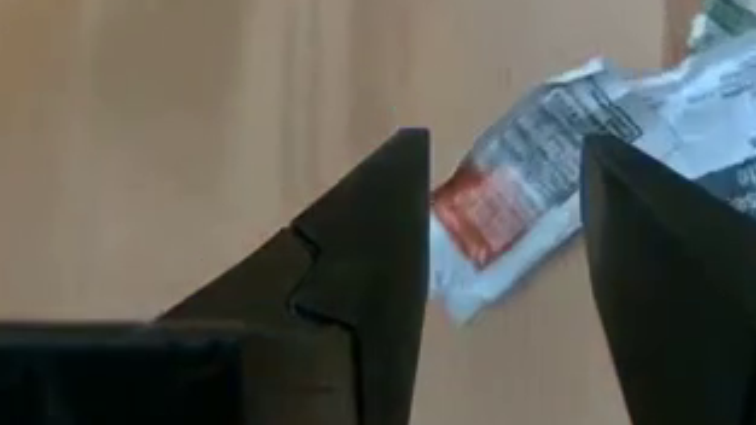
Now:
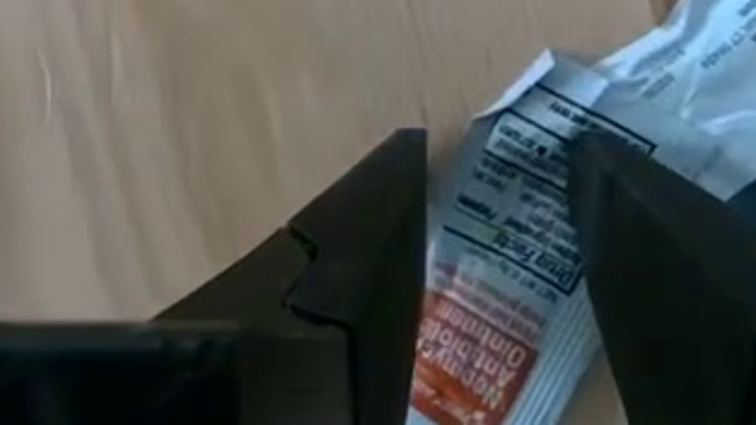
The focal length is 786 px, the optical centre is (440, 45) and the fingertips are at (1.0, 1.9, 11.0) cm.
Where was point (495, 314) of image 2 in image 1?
[513, 199]
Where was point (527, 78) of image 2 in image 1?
[582, 70]
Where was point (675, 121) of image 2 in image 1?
[662, 125]
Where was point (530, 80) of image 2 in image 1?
[583, 73]
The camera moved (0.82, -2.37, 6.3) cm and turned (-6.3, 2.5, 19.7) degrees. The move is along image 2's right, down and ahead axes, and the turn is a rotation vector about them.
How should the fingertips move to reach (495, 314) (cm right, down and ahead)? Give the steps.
Match in image 1: (513, 199)
Lens distortion: small
With the camera's turn undone = (513, 199) rotated by (6.3, -2.5, -19.7) degrees = (511, 85)
Disparity in y = 85 - 314 = -229 px
Pixels from centre = 85 - 45 = 40 px
Depth = (focal length * move down - pixels from centre * move ahead) / disparity = (786 * (-2.37) - 40 * 6.3) / (-229) = (-1862.82 - 252) / (-229) = -2114.82 / (-229) = 9.2 cm
Right of the camera = (x - centre x) * depth / focal length = (495 - 440) * 9.2 / 786 = 0.6 cm
Down from the camera = (y - centre y) * depth / focal length = (314 - 45) * 9.2 / 786 = 3.1 cm
From the fingertips = (right, down, depth) - fingertips = (0.6, 3.1, 9.2) - (1.0, 1.9, 11.0) = (-0.4, 1.2, -1.8) cm
Would closing now pinch that exact spot? yes
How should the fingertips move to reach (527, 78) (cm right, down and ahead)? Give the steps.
Match in image 1: (582, 70)
Lens distortion: small
With the camera's turn undone = (582, 70) rotated by (6.3, -2.5, -19.7) degrees = (534, -58)
Disparity in y = -58 - 78 = -136 px
Pixels from centre = -58 - 45 = -103 px
Depth = (focal length * move down - pixels from centre * move ahead) / disparity = (786 * (-2.37) - (-103) * 6.3) / (-136) = (-1862.82 - (-648.9)) / (-136) = -1213.92 / (-136) = 8.9 cm
Right of the camera = (x - centre x) * depth / focal length = (527 - 440) * 8.9 / 786 = 1.0 cm
Down from the camera = (y - centre y) * depth / focal length = (78 - 45) * 8.9 / 786 = 0.4 cm
From the fingertips = (right, down, depth) - fingertips = (1.0, 0.4, 8.9) - (1.0, 1.9, 11.0) = (0.0, -1.5, -2.1) cm
Would closing now pinch that exact spot? no
